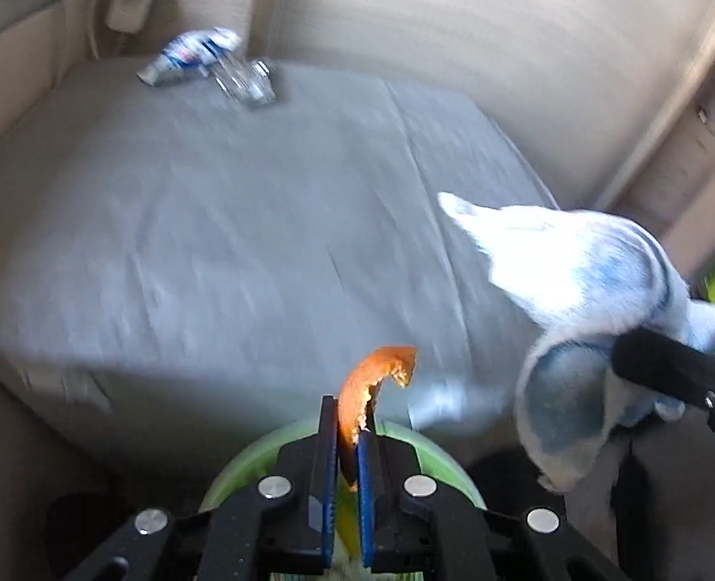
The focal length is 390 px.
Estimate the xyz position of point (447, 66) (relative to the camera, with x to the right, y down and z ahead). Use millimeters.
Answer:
(138, -345, 519)

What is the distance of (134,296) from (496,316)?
217mm

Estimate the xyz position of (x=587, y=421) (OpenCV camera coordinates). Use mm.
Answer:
(81, 44, 114)

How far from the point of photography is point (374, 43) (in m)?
0.485

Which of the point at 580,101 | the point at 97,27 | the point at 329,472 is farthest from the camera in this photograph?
the point at 580,101

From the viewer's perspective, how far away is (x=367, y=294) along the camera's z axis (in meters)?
0.224

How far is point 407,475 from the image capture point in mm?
82

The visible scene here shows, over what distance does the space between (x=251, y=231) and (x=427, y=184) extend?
0.518 ft

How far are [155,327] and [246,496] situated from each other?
0.442 ft

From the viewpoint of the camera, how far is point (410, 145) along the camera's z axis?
353 mm

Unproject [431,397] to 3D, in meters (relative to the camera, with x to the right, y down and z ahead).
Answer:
(0.041, 0.059, 0.209)

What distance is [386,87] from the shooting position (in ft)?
1.445

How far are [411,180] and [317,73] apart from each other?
0.221 meters

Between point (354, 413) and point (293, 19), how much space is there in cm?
53.5

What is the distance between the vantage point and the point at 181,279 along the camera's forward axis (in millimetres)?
196

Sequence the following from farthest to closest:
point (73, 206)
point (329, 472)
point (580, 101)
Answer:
point (580, 101) → point (73, 206) → point (329, 472)

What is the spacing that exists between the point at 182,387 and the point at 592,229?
10.40 inches

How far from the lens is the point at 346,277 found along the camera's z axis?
226 mm

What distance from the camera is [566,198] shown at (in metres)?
0.720

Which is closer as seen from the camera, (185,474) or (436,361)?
(436,361)

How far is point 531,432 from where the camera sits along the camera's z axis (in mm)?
120

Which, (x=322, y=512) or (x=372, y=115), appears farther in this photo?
(x=372, y=115)

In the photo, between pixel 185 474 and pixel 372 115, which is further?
pixel 185 474
